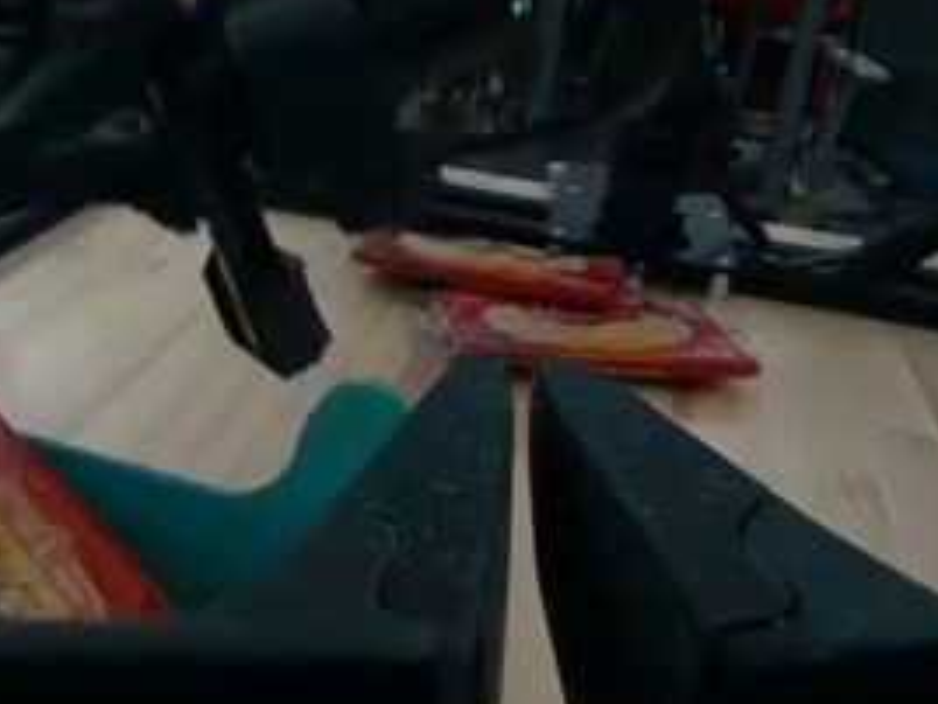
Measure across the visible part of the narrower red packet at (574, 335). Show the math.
Actual size ≈ 16.4 cm
Edges: (437, 329), (735, 344)
Apparent size = √((735 − 437)² + (344 − 329)²) = 298 px
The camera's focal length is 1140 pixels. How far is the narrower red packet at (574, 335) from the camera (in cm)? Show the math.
Distance from the camera = focal length × actual size / apparent size = 1140 × 16.4 / 298 = 62.7 cm
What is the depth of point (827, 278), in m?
0.756
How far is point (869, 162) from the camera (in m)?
3.228
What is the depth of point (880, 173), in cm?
320.5
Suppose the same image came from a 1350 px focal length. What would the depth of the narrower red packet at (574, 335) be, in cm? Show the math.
Distance from the camera = focal length × actual size / apparent size = 1350 × 16.4 / 298 = 74.3 cm
